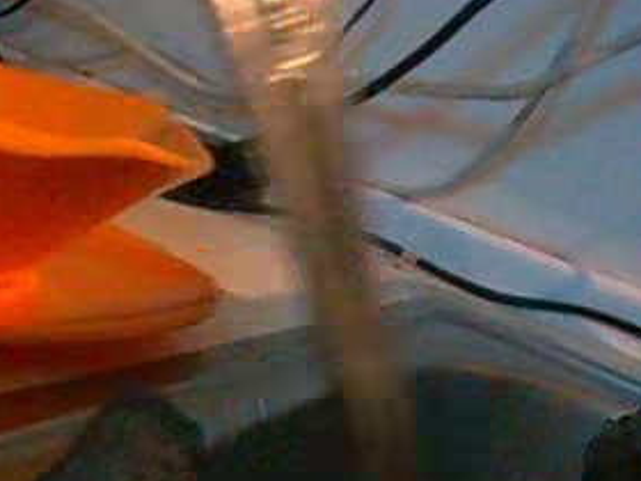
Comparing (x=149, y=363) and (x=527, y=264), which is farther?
(x=527, y=264)

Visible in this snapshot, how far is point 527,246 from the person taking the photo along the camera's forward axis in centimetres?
53.6

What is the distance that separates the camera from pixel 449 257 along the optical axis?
0.541 metres

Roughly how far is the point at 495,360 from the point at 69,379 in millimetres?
231

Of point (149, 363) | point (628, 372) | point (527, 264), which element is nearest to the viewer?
point (149, 363)

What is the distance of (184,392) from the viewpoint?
0.893 ft

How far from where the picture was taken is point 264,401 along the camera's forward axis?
293mm

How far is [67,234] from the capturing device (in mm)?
280

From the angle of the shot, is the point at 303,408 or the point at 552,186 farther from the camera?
the point at 552,186

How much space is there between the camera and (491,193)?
545mm

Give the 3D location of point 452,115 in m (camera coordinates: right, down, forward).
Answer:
(0.077, -0.072, 0.554)

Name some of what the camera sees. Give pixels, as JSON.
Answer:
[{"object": "metal spoon", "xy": [323, 271]}]

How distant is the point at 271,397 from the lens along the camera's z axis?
0.298 meters

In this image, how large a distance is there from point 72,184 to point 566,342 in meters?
0.317

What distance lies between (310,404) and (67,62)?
0.437 meters

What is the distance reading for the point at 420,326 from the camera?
1.415 ft

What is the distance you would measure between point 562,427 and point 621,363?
0.078 meters

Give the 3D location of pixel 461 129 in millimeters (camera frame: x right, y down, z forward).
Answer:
(82, -64, 551)
